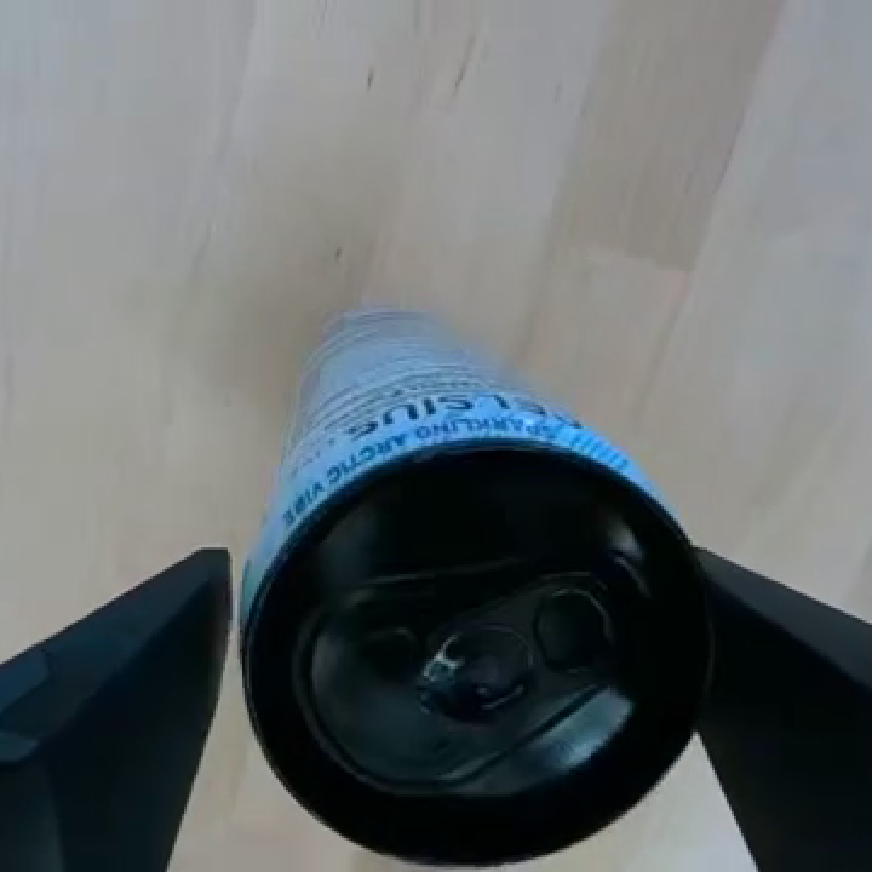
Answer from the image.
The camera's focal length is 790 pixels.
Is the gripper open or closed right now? It's partly open, with its jaws on either side of a can.
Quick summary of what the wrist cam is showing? A blue and white Celsius can with a black lid sits between two black gripper jaws, over a light wood surface.
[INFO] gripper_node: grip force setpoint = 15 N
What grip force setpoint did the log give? 15 N
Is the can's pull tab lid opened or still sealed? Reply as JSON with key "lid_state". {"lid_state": "sealed"}
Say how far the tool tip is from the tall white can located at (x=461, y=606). 22 millimeters.
